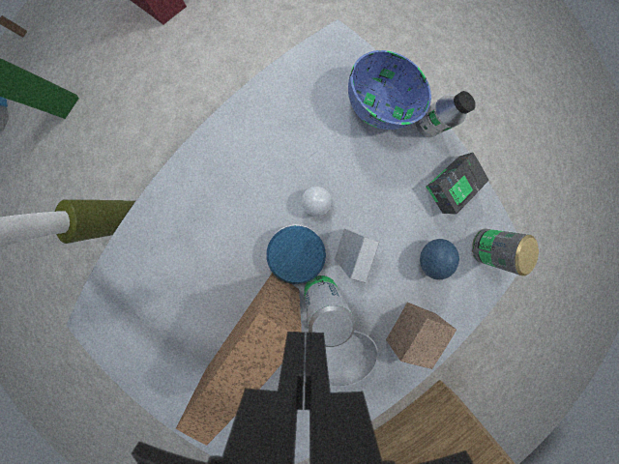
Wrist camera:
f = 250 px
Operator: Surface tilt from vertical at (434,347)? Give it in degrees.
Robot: 90
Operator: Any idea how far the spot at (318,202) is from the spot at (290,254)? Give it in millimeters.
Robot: 82
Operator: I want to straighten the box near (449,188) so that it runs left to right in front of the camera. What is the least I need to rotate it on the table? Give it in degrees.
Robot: 39
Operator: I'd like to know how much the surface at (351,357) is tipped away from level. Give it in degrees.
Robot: 0
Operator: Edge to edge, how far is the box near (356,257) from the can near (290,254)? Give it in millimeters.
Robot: 19
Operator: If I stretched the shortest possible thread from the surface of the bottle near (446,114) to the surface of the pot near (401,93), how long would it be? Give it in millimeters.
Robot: 7
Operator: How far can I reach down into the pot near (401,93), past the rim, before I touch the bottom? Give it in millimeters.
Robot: 64
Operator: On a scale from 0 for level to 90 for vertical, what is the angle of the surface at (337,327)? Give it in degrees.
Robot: 0
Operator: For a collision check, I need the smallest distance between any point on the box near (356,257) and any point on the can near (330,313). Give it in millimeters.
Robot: 29
